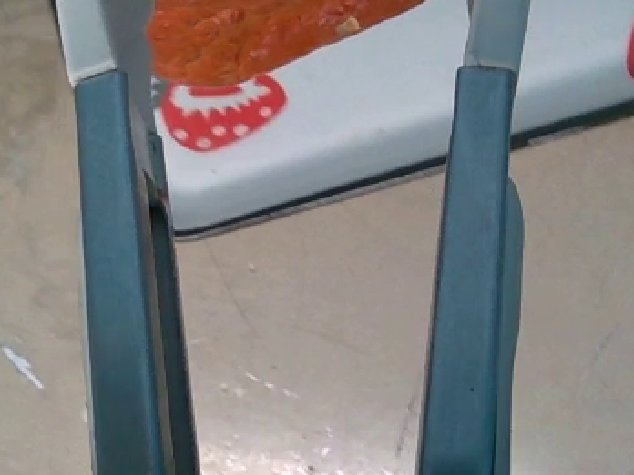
1. Looking at this photo, what's the depth of the point at x=317, y=257 (cm)? Just the number.
32.0
2. Looking at this photo, what's the depth of the point at x=164, y=317 (cm)? Just the number.
8.5
3. Looking at this photo, what's the depth of the point at x=405, y=461 (cm)? Just the number.
31.5
